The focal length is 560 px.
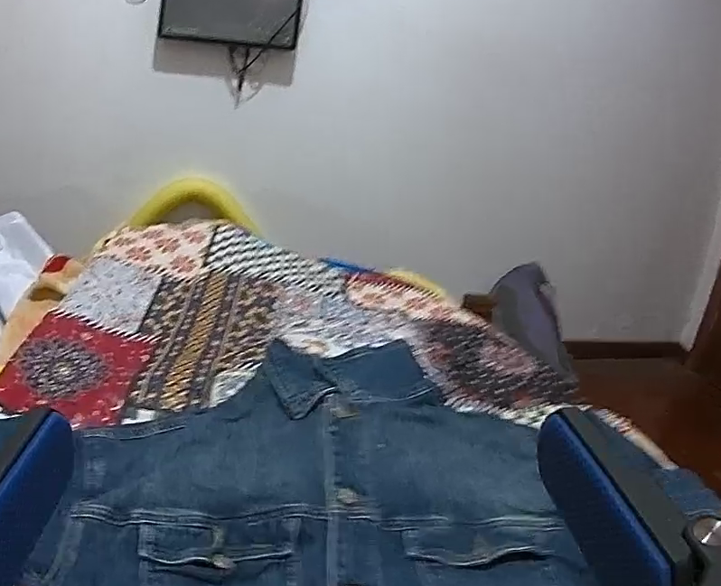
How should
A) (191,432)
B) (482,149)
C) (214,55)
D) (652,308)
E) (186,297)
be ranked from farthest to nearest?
(652,308)
(482,149)
(214,55)
(186,297)
(191,432)

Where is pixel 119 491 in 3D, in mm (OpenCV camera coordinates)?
(-207, 179, 434)

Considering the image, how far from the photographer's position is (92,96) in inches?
57.79

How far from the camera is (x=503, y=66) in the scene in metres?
1.66

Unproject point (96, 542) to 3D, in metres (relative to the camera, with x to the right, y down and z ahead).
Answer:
(-0.213, 0.212, 0.390)

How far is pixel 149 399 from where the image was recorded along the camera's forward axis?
0.57 m

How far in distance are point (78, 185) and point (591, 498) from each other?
1784mm

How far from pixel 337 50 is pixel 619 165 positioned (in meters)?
1.12

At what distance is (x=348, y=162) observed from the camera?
5.590 ft

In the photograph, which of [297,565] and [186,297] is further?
[186,297]

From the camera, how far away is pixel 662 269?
2.11m

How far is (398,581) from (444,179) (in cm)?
152.6

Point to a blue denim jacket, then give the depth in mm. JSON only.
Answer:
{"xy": [332, 576], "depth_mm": 393}

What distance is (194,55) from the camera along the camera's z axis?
1.49 m

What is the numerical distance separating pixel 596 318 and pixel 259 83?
5.171 ft

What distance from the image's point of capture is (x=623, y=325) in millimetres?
2184

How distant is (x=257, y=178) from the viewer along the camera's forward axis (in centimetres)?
167.3

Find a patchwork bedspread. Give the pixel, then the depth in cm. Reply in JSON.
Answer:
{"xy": [214, 305], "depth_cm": 79.5}

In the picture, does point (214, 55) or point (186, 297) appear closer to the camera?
point (186, 297)
